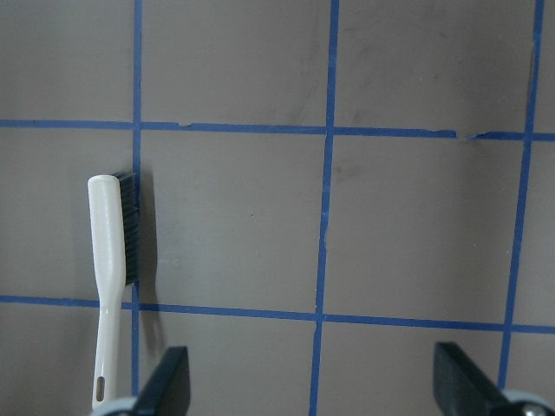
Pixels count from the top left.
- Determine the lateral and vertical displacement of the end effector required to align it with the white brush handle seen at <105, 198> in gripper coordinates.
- 21.7cm left, 4.0cm up.
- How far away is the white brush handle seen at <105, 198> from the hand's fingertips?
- 38.5cm.
